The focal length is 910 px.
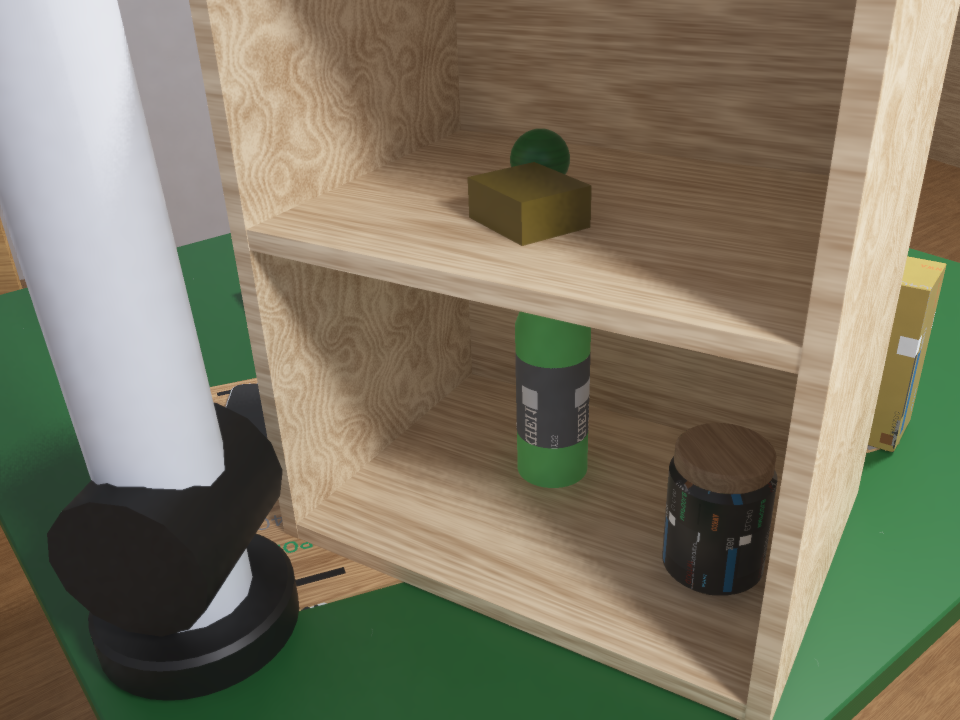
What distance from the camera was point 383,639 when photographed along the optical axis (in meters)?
0.639

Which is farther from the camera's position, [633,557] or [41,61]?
[633,557]

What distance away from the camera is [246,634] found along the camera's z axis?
0.597 metres

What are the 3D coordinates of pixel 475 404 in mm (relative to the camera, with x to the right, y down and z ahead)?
(-4, 43, 875)

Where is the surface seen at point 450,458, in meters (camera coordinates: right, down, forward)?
(-0.026, 0.087, 0.798)

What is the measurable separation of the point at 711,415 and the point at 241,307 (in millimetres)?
608

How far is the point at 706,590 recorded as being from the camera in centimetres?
63.3

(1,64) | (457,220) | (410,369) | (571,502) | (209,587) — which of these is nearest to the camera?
(1,64)

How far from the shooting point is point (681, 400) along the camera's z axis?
811 mm

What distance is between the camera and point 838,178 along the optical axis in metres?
0.393

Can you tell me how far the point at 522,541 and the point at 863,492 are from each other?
0.299 metres

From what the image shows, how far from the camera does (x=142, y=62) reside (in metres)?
3.346

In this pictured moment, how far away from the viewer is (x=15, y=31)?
41.9 centimetres

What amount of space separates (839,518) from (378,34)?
1.618 feet

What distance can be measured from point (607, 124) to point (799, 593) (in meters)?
0.391

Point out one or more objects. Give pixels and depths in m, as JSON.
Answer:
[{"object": "bottle", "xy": [552, 400], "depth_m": 0.714}, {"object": "ball", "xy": [541, 150], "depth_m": 0.625}]

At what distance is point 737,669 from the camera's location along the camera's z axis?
583 mm

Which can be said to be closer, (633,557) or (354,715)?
(354,715)
